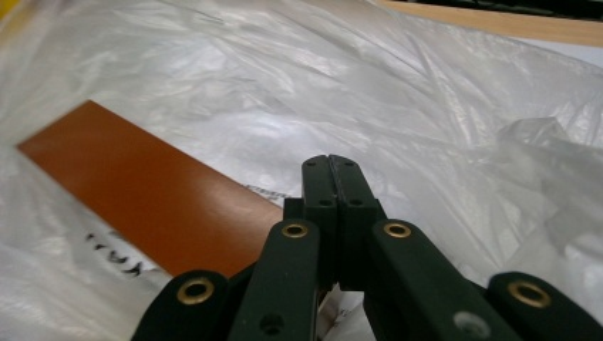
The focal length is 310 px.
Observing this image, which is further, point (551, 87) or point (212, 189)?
point (551, 87)

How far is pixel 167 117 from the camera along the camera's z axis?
24.2 cm

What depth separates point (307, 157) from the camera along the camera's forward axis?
8.73 inches

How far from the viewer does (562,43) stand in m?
0.31

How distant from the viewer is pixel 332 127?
23.6cm

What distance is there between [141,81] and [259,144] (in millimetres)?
96

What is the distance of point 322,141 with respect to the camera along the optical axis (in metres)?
0.23

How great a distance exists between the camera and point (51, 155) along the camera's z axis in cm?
16.3

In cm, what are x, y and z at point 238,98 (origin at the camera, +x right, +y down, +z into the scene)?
(-5.1, -5.9, 25.4)

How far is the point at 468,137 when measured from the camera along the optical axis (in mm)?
222

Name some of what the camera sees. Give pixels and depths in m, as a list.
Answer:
- bag (370, 85): 0.261 m
- box (142, 185): 0.148 m

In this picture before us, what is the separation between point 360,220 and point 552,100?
25.7 centimetres

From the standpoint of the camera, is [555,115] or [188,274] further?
[555,115]

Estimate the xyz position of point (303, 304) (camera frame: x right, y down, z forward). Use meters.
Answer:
(0.000, 0.022, 0.051)

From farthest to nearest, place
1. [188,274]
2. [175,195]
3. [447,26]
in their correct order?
1. [447,26]
2. [175,195]
3. [188,274]

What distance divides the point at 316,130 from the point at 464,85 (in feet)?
0.43

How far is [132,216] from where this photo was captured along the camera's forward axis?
138mm
